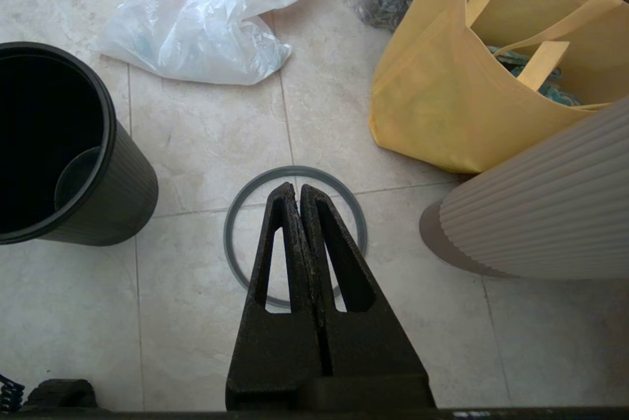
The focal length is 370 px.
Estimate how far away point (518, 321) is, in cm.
63.9
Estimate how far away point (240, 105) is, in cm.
73.0
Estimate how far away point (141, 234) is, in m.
0.68
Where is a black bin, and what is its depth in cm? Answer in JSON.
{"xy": [25, 168], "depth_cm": 62.4}
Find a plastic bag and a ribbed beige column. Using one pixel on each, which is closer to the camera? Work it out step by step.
Plastic bag: at (191, 39), depth ~ 66.9 cm
Ribbed beige column: at (540, 219), depth ~ 39.9 cm
Comparison: 39.9 < 66.9
Closer: ribbed beige column
